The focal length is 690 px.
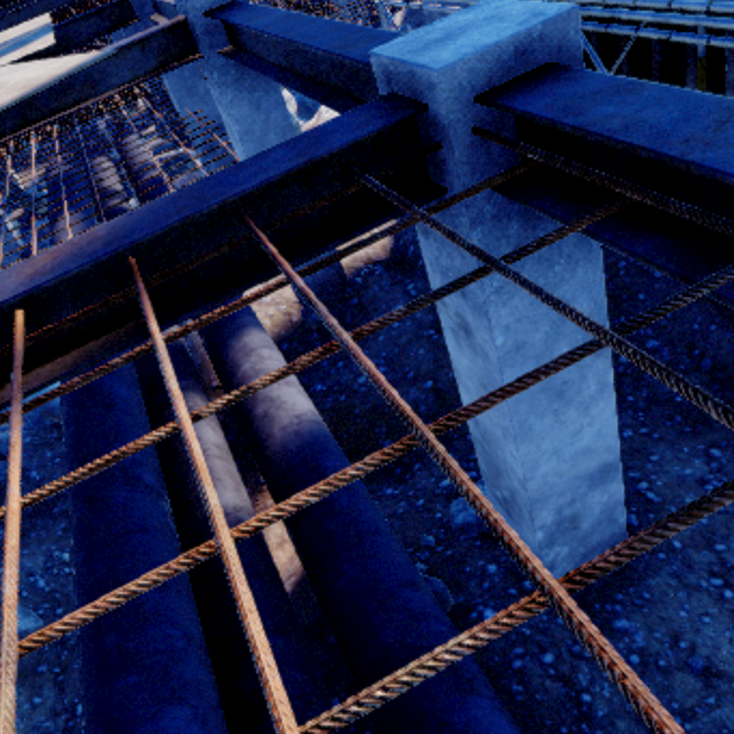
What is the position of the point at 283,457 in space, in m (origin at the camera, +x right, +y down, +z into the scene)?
(-0.68, 0.71, 5.39)

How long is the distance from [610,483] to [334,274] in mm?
5050

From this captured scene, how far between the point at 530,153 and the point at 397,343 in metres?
5.42

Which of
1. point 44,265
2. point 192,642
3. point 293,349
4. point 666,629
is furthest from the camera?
point 293,349

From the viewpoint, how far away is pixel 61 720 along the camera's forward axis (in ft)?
21.7

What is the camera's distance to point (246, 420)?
19.8ft

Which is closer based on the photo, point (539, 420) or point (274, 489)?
point (539, 420)

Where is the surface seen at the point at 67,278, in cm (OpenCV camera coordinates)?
(-115, -34, 256)

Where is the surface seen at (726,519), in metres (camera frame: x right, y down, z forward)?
(2.41, 1.03, 4.80)

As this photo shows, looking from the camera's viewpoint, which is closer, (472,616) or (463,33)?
(463,33)

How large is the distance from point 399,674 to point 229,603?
362 cm

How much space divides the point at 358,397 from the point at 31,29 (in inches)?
333

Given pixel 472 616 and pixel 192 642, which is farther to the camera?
pixel 472 616

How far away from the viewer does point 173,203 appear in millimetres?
2626

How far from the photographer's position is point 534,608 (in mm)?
1121

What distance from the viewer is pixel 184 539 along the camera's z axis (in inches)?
198

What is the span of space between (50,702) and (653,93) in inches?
292

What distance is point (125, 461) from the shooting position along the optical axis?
16.0ft

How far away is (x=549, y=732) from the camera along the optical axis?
156 inches

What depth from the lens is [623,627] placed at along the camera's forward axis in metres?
4.37

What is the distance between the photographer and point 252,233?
2468 mm

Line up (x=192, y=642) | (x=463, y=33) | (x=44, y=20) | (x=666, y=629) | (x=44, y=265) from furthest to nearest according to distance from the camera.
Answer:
1. (x=44, y=20)
2. (x=666, y=629)
3. (x=192, y=642)
4. (x=463, y=33)
5. (x=44, y=265)

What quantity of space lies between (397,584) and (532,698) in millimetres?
1008
